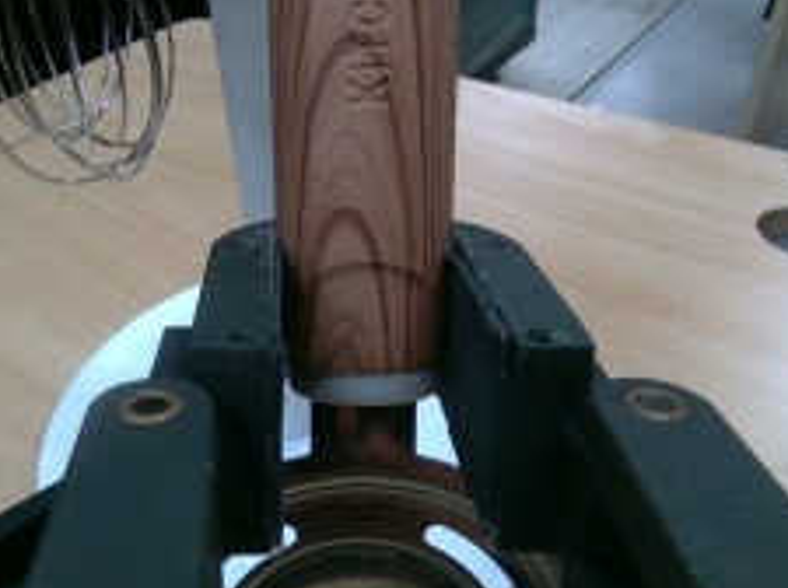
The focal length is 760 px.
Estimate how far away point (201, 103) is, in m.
0.578
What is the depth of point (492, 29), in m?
2.018
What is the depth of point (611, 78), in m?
2.067
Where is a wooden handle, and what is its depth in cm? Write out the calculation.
Pixel: (362, 110)
Edge pixels: (274, 127), (453, 127)
Size in pixels = 453 - 274 = 179 px
Physical size ≈ 2.3 cm
Depth = focal length * physical size / size in pixels = 760 * 2.3 / 179 = 9.8 cm
